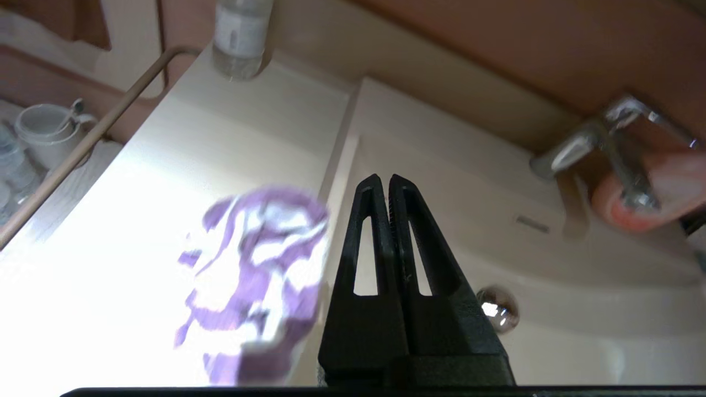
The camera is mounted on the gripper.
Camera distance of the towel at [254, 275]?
266 mm.
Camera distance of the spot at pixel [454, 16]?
445 mm.
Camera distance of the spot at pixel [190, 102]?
455 mm.
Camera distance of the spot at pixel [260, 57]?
497 mm.
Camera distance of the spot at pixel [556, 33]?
435 mm.
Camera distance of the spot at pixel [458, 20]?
448 mm.
